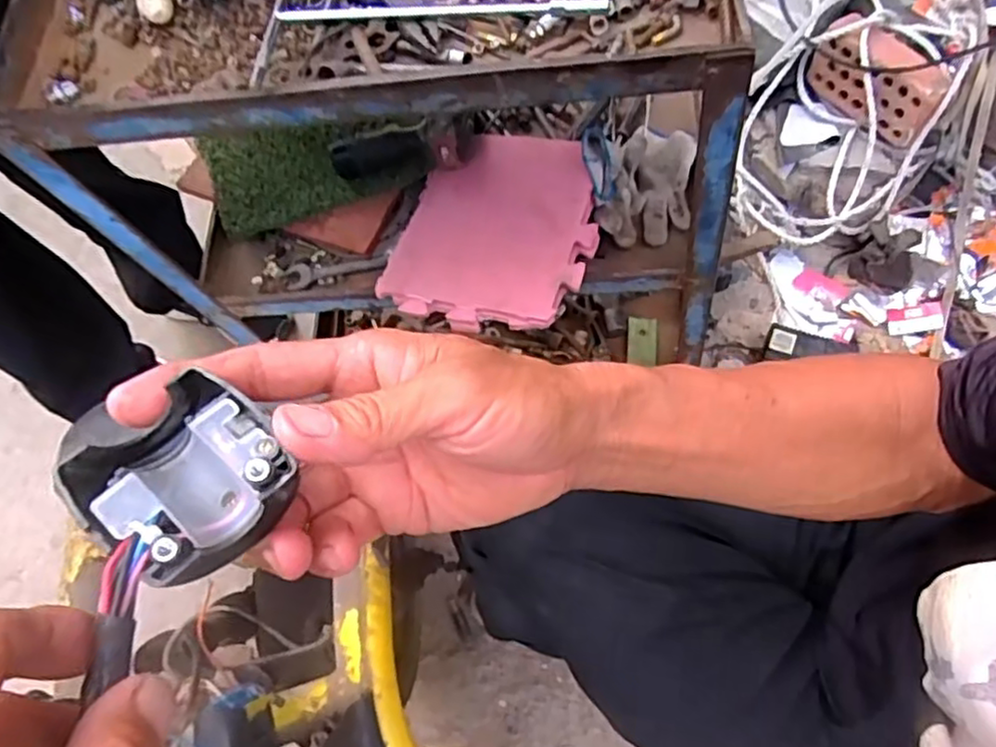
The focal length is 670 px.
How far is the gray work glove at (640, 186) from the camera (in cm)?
85.2
